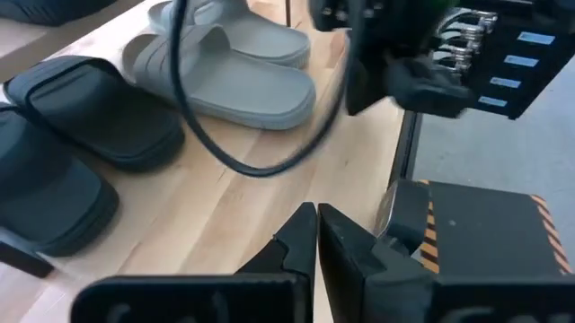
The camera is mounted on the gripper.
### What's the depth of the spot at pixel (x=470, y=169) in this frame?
It's 132.1 cm away.

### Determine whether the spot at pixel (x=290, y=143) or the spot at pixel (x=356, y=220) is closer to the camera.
The spot at pixel (x=356, y=220) is the nearer one.

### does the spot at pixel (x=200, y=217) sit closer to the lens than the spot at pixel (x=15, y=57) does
No.

